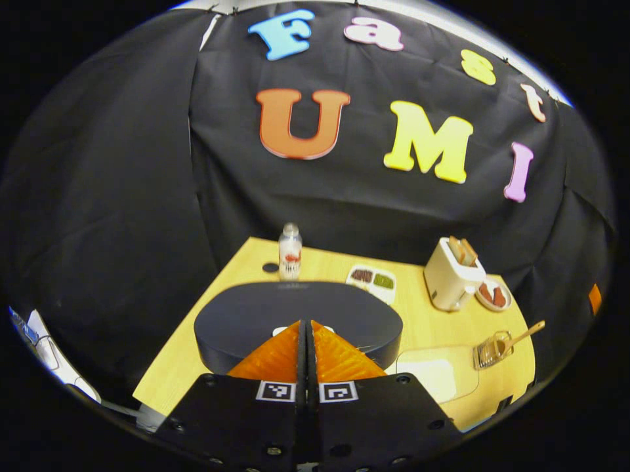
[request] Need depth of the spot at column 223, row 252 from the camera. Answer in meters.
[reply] 0.856 meters
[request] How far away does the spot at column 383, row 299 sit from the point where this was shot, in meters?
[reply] 0.516 meters
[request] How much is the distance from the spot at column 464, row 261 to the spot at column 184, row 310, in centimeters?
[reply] 106.8 centimeters
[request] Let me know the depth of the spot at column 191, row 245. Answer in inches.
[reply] 29.2 inches
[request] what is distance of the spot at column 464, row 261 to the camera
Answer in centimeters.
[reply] 47.1 centimeters
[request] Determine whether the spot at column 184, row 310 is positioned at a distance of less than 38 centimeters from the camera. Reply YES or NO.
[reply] NO
